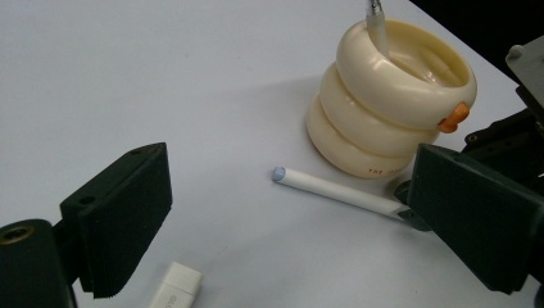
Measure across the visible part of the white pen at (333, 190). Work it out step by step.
Physical size ≈ 10.6 cm
Edge pixels: (274, 172), (402, 211)
Size in the image = √((402 − 274)² + (211 − 172)²) = 134 px
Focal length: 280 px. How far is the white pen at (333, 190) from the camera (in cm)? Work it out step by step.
Depth = focal length × physical size / size in the image = 280 × 10.6 / 134 = 22.1 cm
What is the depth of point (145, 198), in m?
0.078
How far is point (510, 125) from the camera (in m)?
0.183
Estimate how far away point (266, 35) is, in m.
0.340
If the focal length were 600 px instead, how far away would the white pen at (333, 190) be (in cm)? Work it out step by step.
Depth = focal length × physical size / size in the image = 600 × 10.6 / 134 = 47.5 cm
